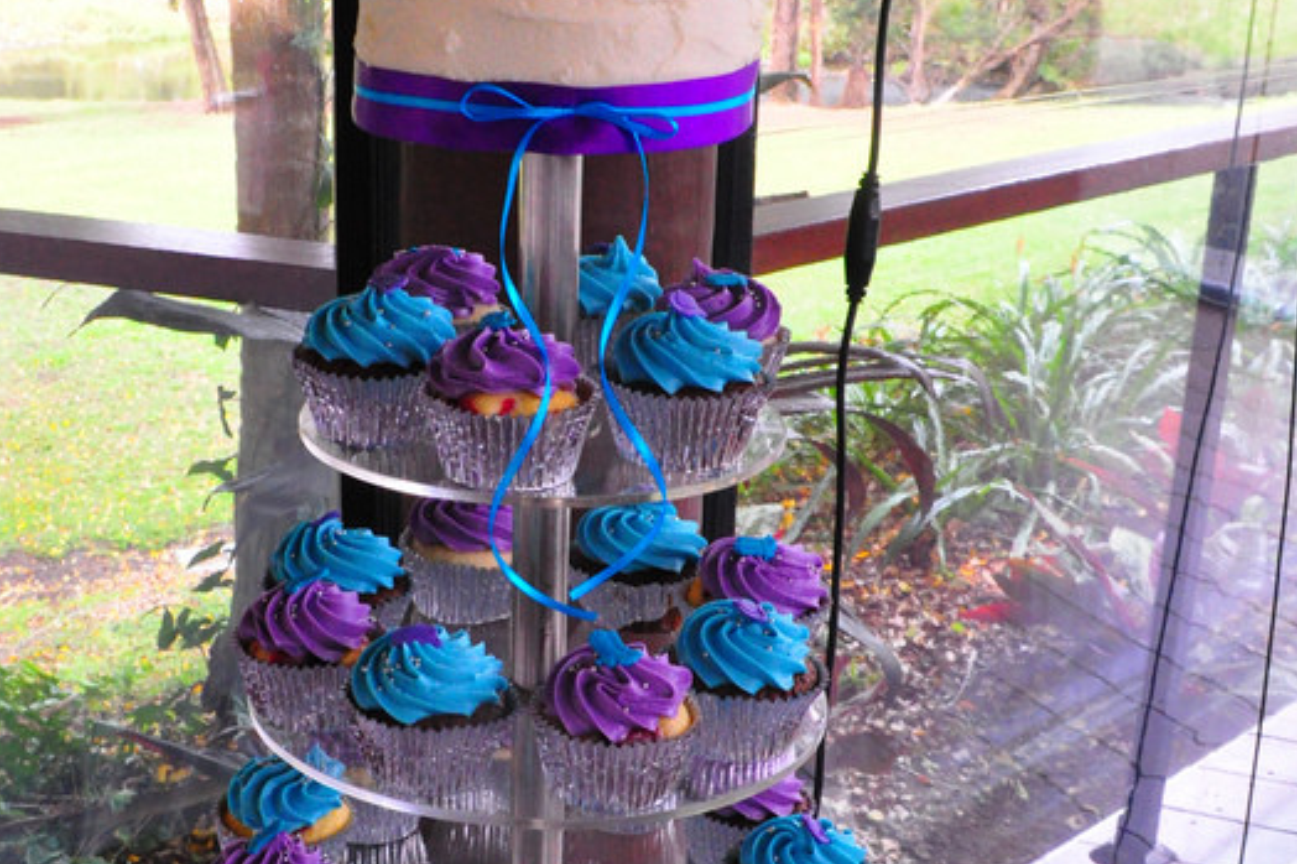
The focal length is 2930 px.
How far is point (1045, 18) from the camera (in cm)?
194.2
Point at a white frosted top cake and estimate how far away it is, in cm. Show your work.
Pixel: (555, 35)
Opposite edges: (355, 35), (758, 35)
Size in the image = 758 - 355 = 403 px
Actual size ≈ 16.8 cm
Depth = focal length × actual size / size in the image = 2930 × 16.8 / 403 = 122.1 cm
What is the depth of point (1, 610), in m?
1.859
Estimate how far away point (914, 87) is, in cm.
188.8
